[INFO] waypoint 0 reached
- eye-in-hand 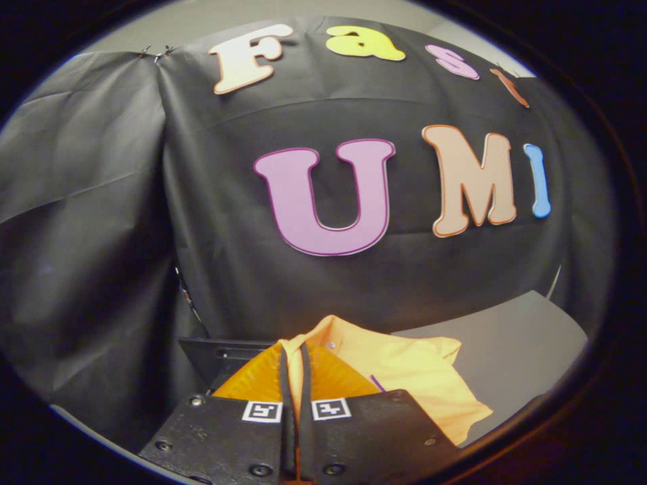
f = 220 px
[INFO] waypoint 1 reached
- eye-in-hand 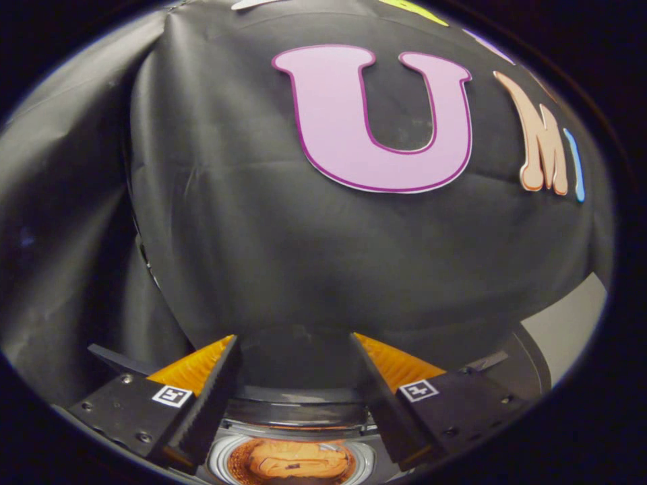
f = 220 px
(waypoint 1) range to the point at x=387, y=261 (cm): 33.4
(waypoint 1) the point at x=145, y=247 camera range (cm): 27.3
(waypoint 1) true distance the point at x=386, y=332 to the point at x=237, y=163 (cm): 43.4
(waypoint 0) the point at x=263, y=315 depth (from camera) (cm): 57.0
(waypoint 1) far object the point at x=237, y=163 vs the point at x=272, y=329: point at x=272, y=329
